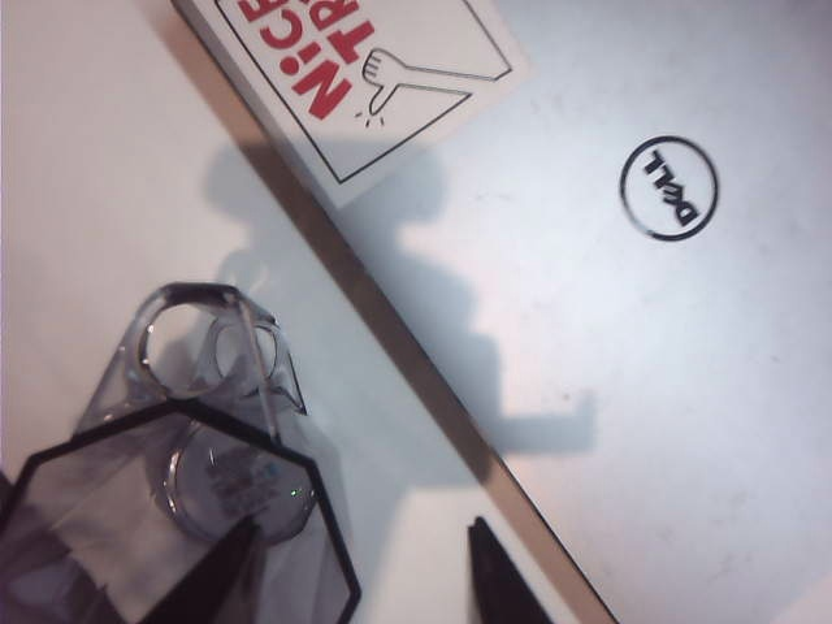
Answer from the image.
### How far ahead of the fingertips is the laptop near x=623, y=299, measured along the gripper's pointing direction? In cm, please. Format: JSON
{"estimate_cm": 13.4}

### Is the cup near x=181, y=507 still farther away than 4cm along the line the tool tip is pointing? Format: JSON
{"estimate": true}

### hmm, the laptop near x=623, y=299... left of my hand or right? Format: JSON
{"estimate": "right"}

